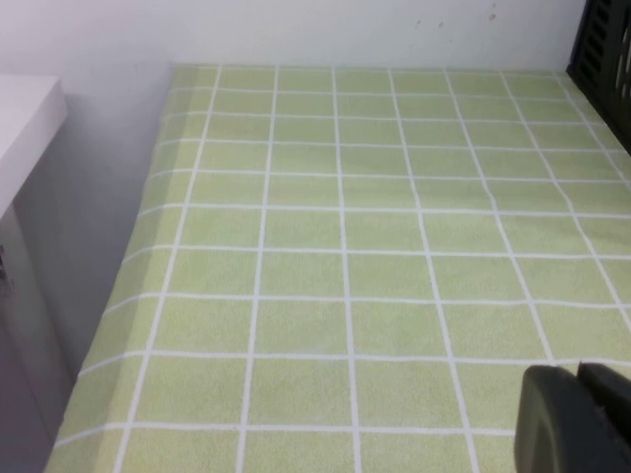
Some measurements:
depth at the spot at pixel (366,288) ... 35.0 cm
depth to the spot at pixel (133,220) ... 65.5 cm
straight-line distance the spot at pixel (88,75) to the spot at pixel (309,357) ... 36.7 cm
range to the spot at pixel (431,245) ... 38.1 cm
the spot at pixel (17,349) depth estimate ... 62.9 cm
which farther the spot at pixel (88,75) vs the spot at pixel (470,342) ... the spot at pixel (88,75)
the spot at pixel (309,357) distance to camera ... 30.9 cm
measured distance the spot at pixel (431,245) to the spot at pixel (366,288) ... 5.6 cm
